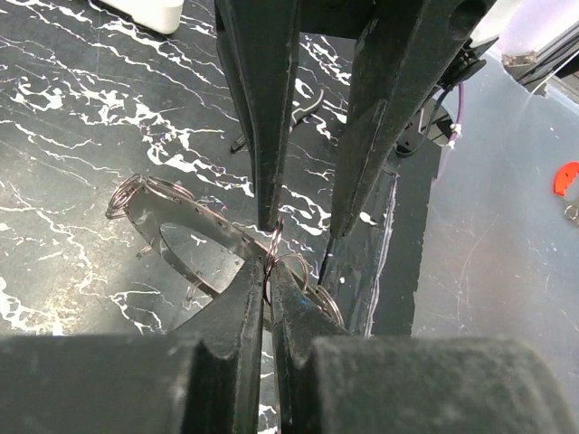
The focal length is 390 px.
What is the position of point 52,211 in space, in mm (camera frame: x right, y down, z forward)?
(-206, -5, 330)

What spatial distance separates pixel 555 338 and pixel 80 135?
2.053 feet

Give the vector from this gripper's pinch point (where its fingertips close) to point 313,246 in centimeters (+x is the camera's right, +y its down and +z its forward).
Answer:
(3.5, 1.3, 27.8)

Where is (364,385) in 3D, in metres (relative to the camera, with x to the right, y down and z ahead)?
(0.006, 0.013, 0.031)

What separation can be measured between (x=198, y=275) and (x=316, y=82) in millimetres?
315

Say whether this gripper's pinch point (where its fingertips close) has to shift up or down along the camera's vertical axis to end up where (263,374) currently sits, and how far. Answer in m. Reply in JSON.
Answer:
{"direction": "down", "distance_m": 0.123}

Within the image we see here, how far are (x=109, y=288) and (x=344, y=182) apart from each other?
0.861ft

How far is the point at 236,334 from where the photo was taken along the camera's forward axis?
7.7cm

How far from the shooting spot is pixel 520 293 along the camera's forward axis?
1.760ft

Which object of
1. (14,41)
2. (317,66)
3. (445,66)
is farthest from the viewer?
(317,66)

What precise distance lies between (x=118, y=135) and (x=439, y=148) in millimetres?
440

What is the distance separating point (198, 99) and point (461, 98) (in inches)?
16.33

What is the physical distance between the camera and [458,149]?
60.4cm

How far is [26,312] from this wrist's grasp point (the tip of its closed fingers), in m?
0.250

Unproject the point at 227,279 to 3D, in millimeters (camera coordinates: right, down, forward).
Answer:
(-60, 60, 373)

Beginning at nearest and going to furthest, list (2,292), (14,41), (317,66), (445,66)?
1. (445,66)
2. (2,292)
3. (14,41)
4. (317,66)

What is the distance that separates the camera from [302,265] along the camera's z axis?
0.402 metres

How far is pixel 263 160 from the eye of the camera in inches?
4.72

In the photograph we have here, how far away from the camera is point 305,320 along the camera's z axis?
0.286ft

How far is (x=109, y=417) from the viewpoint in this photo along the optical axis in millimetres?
29

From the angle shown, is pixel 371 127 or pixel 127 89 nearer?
pixel 371 127

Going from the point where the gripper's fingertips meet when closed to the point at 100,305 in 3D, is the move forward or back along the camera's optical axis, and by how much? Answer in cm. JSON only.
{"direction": "forward", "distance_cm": 16.8}

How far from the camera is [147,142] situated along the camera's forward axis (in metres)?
0.394

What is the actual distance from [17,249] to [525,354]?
14.39 inches

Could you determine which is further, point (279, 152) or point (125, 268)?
point (125, 268)

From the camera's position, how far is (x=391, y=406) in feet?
0.099

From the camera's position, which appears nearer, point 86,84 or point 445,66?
point 445,66
